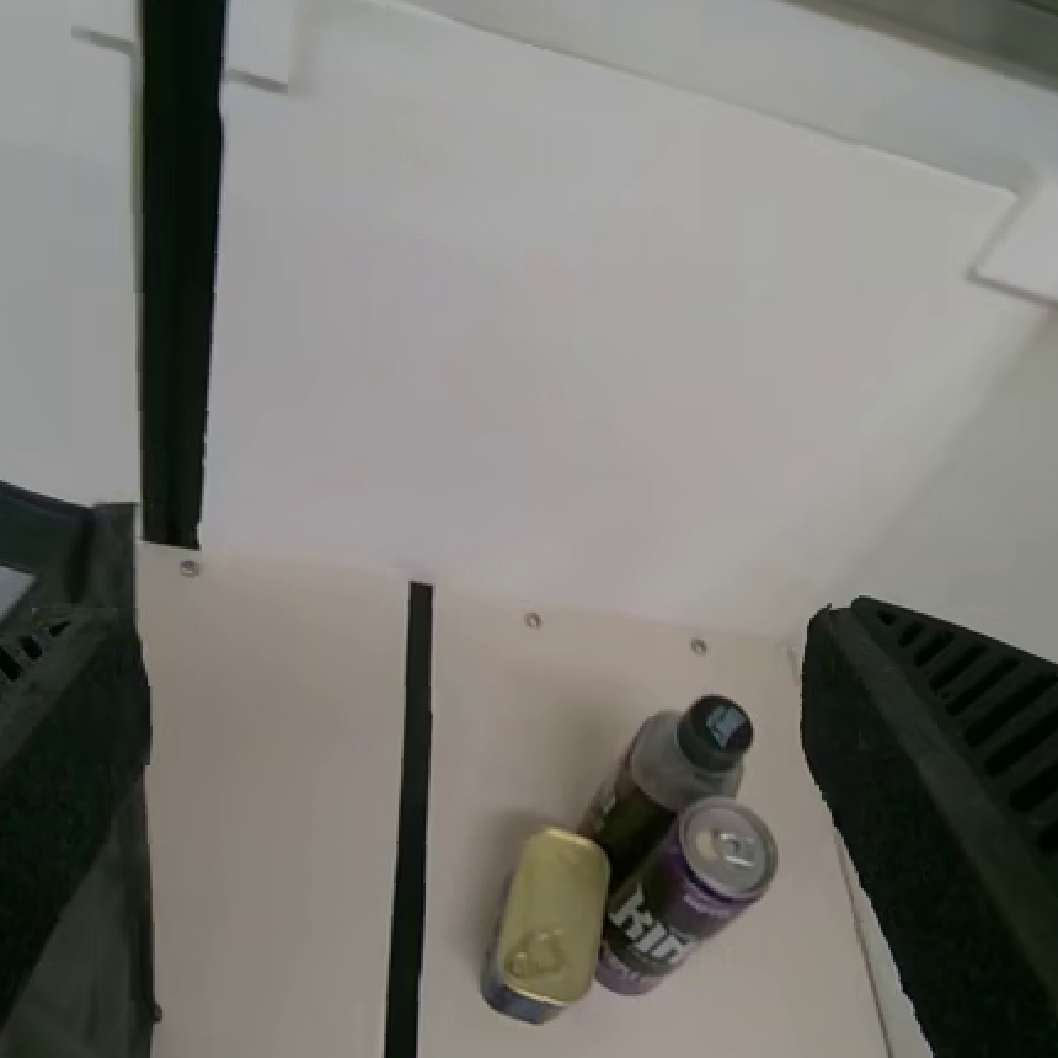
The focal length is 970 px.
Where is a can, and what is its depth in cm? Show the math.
Pixel: (709, 869)
Edges: (640, 866), (717, 932)
Span in the image = √((717 - 640)² + (932 - 866)²) = 101 px
Real span ≈ 5.1 cm
Depth = focal length × real span / span in the image = 970 × 5.1 / 101 = 49.0 cm
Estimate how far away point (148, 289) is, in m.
0.54
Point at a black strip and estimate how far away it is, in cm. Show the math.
Pixel: (168, 254)
Edges: (143, 263), (215, 263)
Span in the image = 215 - 143 = 72 px
Real span ≈ 3.9 cm
Depth = focal length × real span / span in the image = 970 × 3.9 / 72 = 52.5 cm
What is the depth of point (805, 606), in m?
0.79
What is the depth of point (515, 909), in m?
0.55
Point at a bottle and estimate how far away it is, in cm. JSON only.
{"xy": [682, 759], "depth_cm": 53.6}
